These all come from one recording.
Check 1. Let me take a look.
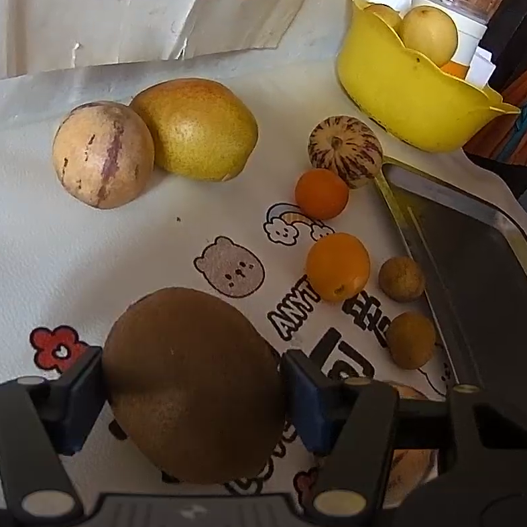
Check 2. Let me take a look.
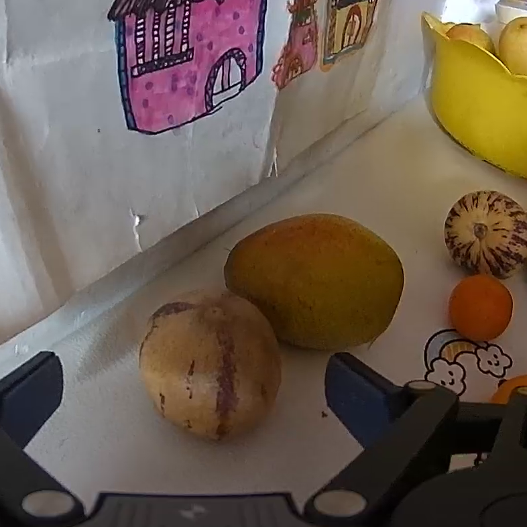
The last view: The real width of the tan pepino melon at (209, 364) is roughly 5 centimeters.
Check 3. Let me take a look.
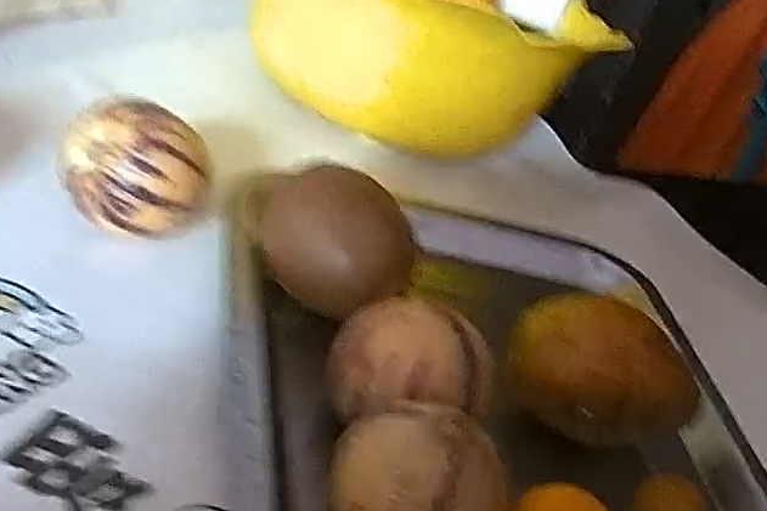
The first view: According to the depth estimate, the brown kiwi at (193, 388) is 12 centimeters from the camera.
